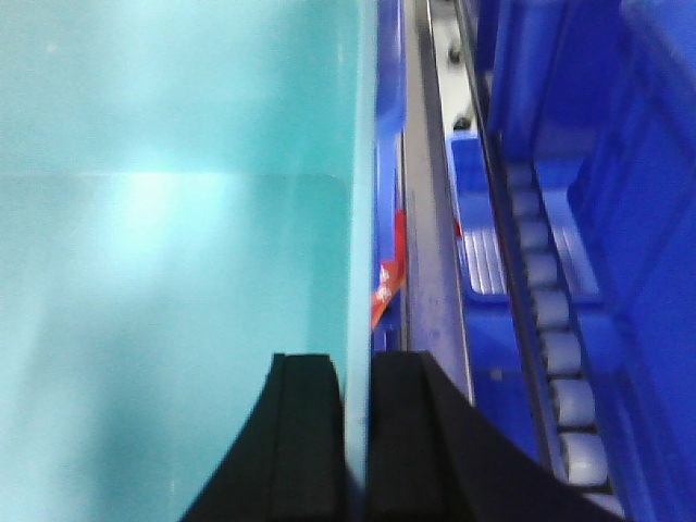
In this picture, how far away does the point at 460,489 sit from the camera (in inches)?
2.80

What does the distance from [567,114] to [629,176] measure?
96 millimetres

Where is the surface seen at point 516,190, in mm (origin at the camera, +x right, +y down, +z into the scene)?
(144, -47, 472)

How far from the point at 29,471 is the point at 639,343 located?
34.8cm

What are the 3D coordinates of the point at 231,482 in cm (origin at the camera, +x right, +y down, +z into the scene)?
(-1.6, 3.2, 7.5)

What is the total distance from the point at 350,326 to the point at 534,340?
31.1 cm

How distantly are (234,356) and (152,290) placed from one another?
0.141ft

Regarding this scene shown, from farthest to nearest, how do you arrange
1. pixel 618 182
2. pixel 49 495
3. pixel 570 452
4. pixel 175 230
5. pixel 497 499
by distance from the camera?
1. pixel 618 182
2. pixel 570 452
3. pixel 175 230
4. pixel 49 495
5. pixel 497 499

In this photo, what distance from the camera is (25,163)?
249mm

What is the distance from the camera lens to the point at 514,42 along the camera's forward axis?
401 millimetres

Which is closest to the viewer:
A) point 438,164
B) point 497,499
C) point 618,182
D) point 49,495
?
point 497,499

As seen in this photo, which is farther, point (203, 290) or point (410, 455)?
point (203, 290)

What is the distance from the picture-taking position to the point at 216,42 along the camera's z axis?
8.57 inches

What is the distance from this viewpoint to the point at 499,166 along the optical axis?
1.603 feet

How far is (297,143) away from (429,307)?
17.0 cm

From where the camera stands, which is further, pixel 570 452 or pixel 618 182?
pixel 618 182

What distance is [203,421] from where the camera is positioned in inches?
7.85

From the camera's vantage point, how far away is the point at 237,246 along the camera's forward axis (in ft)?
0.740

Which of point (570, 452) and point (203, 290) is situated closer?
point (203, 290)

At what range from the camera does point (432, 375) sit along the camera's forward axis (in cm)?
10.2

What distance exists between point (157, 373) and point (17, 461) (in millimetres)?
58

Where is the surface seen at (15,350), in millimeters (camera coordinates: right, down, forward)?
(-136, 43, 222)

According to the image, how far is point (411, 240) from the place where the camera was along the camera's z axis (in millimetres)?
407
